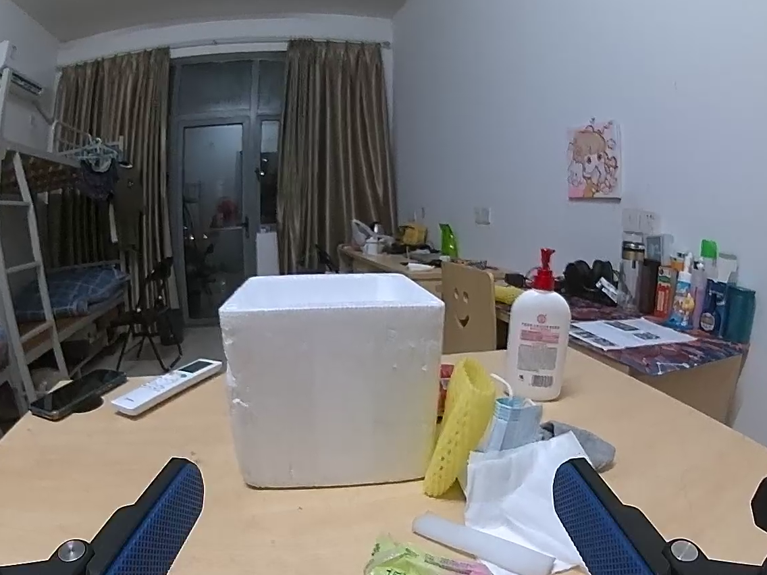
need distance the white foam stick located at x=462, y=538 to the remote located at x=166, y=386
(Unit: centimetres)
42.1 cm.
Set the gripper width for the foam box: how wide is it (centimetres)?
16.6 cm.
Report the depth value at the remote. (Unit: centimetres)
50.1 cm.
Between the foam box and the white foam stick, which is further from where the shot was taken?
The foam box.
